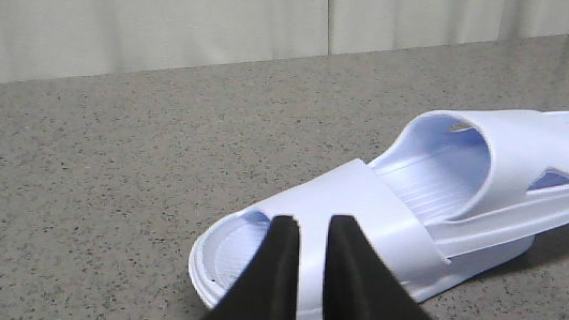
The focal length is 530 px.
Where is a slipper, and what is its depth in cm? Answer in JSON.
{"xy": [448, 225], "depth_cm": 29.6}
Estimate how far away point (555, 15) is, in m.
0.771
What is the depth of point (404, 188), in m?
0.356
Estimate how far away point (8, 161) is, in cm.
42.7
